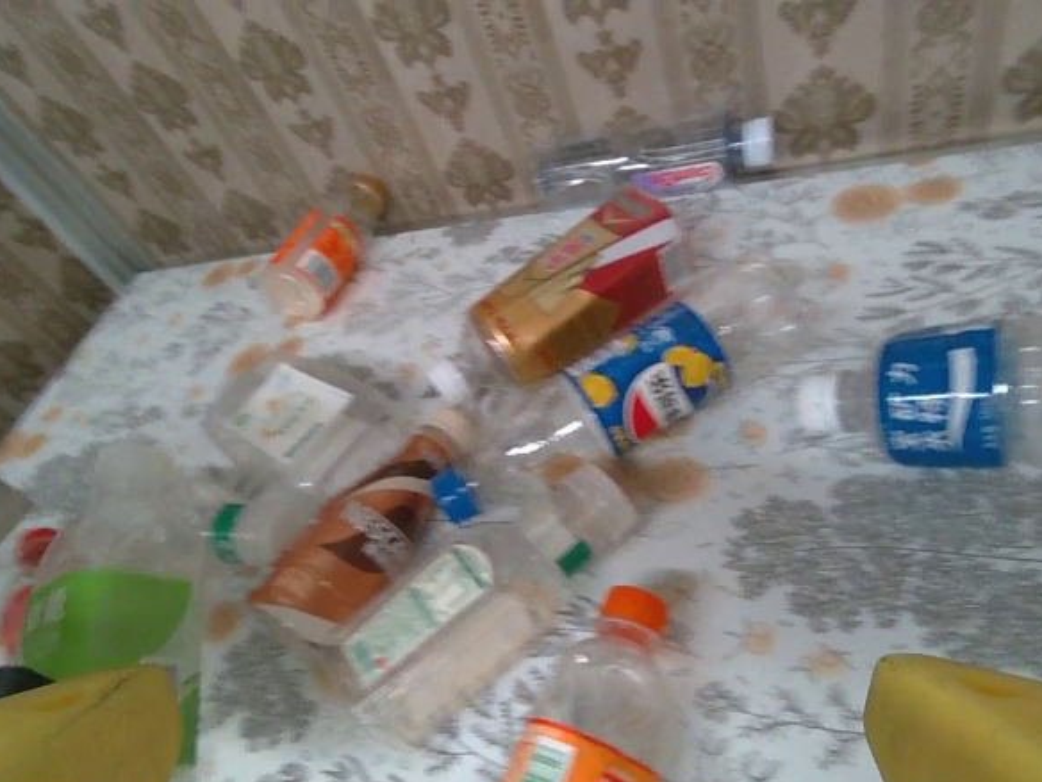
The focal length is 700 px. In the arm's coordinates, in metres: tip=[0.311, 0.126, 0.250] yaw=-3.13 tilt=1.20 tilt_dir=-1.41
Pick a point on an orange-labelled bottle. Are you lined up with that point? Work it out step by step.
Orange-labelled bottle: at (589, 759)
Spot straight below the gripper: below the image
Error right in the image ≈ -0.038 m
Error up in the image ≈ 0.045 m
Image right, in the arm's axes = (cos(yaw), sin(yaw)) = (cos(-3.13), sin(-3.13)) = (-1.000, -0.012)
Image up, in the arm's axes = (-sin(yaw), cos(yaw)) = (0.012, -1.000)
Move = error right × image right + error up × image up = -0.038 × (-1.000, -0.012) + 0.045 × (0.012, -1.000) = (0.039, -0.045) m
Goal = tip + move = (0.311, 0.126) + (0.039, -0.045) = (0.350, 0.081) m
Distance to move = √(0.039² + (-0.045)²) = 0.060 m
Lined up (within 0.02 m)? 0.060 ≥ 0.02, so no
